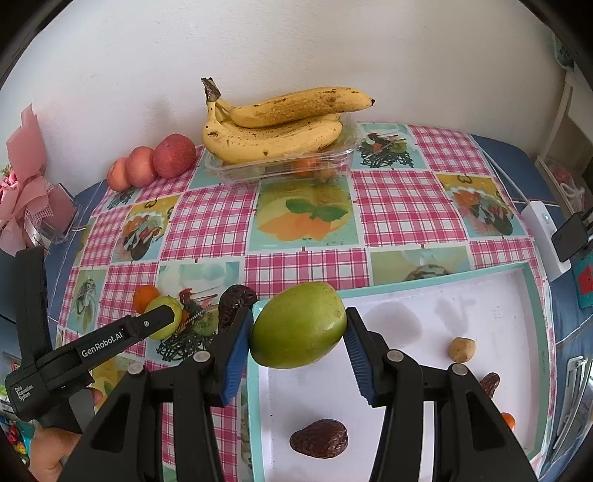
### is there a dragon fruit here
no

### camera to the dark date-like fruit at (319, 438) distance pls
12.5 centimetres

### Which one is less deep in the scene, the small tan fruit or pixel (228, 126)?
the small tan fruit

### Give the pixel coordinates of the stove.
There isn't a stove in this view.

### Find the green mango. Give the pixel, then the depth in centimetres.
(299, 325), 9.4 centimetres

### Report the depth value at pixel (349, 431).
14.3 centimetres

